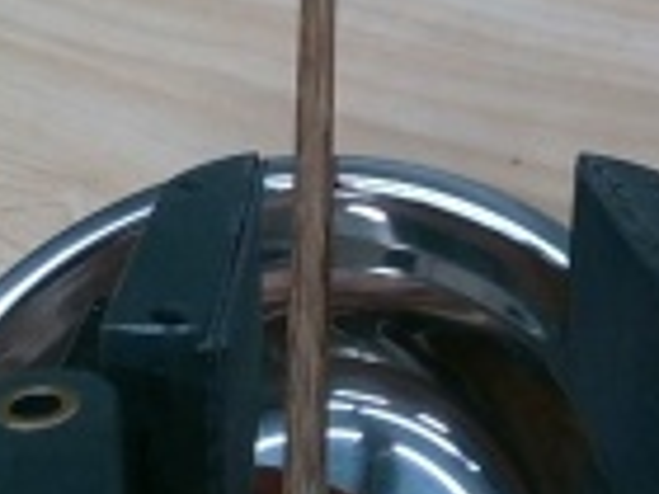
So how far is the spot at (421, 303) from the spot at (360, 199) in cm?
=> 2.2 cm.
What's the 3D distance the spot at (369, 232) to the spot at (407, 11) in cm?
=> 11.1 cm.
closer one? the spot at (237, 134) / the spot at (360, 199)
=> The spot at (360, 199).
I'd like the distance from the camera to the spot at (534, 185). I need it in cm.
=> 23.9 cm.
